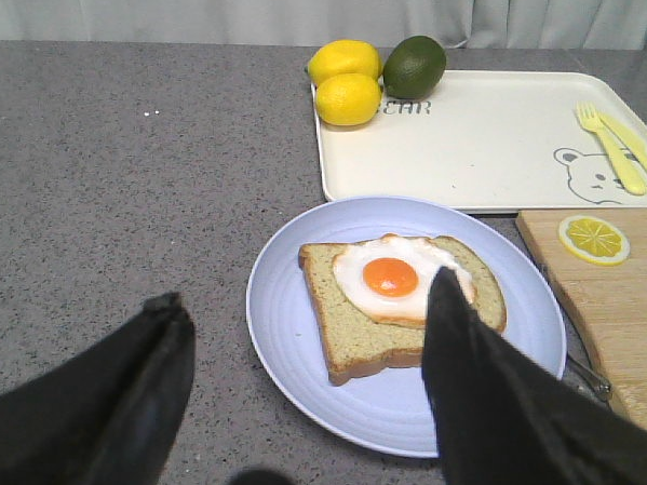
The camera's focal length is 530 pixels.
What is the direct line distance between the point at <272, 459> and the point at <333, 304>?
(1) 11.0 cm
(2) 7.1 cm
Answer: (1) 11.0 cm
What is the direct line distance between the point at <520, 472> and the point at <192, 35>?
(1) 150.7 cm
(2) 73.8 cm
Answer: (2) 73.8 cm
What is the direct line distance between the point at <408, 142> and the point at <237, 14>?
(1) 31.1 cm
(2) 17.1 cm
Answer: (1) 31.1 cm
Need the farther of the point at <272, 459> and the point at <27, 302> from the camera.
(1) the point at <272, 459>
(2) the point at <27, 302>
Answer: (2) the point at <27, 302>
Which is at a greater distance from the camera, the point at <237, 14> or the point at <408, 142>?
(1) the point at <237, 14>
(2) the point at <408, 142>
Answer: (1) the point at <237, 14>
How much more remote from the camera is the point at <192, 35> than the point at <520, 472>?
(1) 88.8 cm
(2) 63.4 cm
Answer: (2) 63.4 cm
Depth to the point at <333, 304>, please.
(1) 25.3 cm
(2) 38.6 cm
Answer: (2) 38.6 cm
